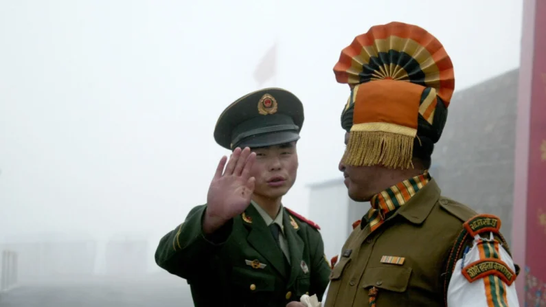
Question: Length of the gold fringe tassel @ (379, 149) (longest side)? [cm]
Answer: 15.3 centimetres

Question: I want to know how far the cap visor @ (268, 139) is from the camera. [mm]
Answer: 2477 millimetres

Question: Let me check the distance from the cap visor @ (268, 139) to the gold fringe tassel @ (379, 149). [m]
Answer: 0.656 metres

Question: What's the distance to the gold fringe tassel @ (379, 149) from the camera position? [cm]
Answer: 187.4 centimetres

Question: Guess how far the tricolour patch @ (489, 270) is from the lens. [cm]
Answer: 162.3 centimetres

